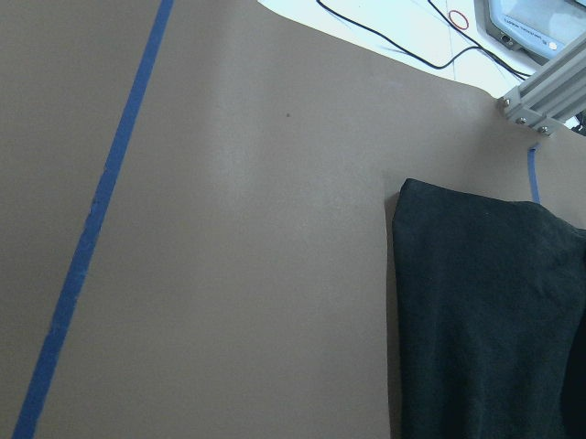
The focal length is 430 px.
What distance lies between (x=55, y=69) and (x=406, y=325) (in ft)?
1.05

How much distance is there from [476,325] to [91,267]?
0.967ft

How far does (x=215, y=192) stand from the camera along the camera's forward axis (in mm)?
314

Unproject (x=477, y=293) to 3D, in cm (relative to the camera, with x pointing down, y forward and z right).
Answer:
(6.1, 36.4, 15.7)

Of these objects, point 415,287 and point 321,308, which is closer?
point 321,308

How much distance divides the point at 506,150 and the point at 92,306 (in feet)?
1.39

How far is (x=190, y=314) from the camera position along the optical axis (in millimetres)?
274

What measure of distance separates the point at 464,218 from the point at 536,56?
525 mm

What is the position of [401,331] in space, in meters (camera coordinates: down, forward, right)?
(0.083, 0.324, 0.082)

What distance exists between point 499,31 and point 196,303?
2.348ft

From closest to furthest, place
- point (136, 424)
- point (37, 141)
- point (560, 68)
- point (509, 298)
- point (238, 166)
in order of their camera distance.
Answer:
point (136, 424) < point (37, 141) < point (238, 166) < point (509, 298) < point (560, 68)

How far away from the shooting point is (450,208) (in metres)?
0.39

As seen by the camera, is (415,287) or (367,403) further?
(415,287)

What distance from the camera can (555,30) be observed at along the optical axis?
2.523ft

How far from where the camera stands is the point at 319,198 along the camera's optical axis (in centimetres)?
34.6

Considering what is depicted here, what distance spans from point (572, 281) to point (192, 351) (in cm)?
36.3

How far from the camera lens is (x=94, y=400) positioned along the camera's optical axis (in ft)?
0.78

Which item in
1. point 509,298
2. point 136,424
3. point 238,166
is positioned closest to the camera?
point 136,424

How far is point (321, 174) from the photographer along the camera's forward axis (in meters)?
0.36

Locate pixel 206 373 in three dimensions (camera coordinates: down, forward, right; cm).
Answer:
(9.4, 26.3, -5.4)

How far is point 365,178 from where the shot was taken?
37.2 cm

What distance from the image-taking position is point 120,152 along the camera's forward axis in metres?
0.30

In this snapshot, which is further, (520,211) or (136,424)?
(520,211)
